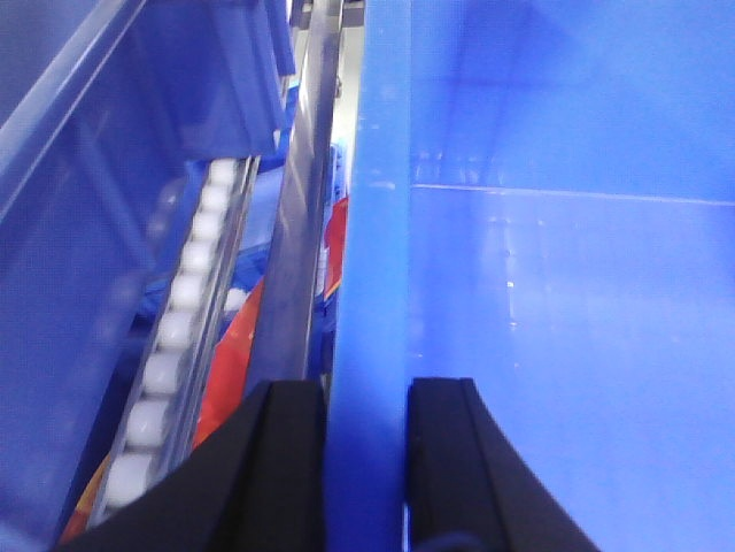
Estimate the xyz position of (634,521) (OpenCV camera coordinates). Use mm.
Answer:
(124, 119, 254)

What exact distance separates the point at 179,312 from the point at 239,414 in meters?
0.365

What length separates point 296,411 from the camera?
0.328 feet

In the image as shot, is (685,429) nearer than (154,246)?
Yes

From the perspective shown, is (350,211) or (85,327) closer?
(350,211)

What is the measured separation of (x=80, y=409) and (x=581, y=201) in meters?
0.318

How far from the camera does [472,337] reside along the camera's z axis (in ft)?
0.969

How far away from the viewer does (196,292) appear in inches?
17.84

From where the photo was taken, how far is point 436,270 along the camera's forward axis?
1.042 feet

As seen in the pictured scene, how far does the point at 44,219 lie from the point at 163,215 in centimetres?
15.2

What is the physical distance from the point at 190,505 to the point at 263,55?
42.5 cm

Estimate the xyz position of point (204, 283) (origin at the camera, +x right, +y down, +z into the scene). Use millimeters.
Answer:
(-121, 24, 460)

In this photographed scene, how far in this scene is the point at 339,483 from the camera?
97mm

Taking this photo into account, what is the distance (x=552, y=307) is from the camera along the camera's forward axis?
306mm

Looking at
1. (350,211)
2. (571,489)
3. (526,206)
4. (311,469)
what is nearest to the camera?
(311,469)

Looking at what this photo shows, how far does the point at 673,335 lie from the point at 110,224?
33.3cm

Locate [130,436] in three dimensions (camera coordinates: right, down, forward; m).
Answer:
(-0.147, 0.120, 0.376)

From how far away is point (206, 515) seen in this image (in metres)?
0.069

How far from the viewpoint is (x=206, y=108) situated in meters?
0.458

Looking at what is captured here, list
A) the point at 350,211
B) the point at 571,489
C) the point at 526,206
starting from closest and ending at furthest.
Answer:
the point at 350,211
the point at 571,489
the point at 526,206

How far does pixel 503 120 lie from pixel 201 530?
0.272m

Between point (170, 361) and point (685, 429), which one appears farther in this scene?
point (170, 361)

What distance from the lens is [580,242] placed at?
327mm
